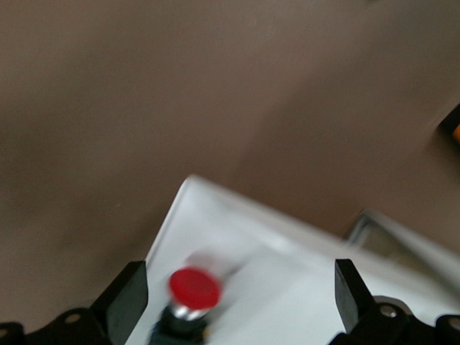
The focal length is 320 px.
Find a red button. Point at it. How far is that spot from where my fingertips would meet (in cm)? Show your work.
Where the fingertips would meet: at (241, 264), depth: about 16.4 cm
Red button: at (195, 289), depth: about 22.7 cm
Ahead = object depth - fingertip depth = 22.7 - 16.4 = 6.3 cm
Right of the fingertips: about -3.7 cm
Down from the fingertips: about 4.1 cm
Total distance = sqrt(ahead^2 + right^2 + down^2) = sqrt(6.3^2 + (-3.7)^2 + 4.1^2) = 8.4 cm
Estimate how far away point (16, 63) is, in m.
0.333
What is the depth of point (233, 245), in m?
0.238
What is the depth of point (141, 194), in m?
0.375
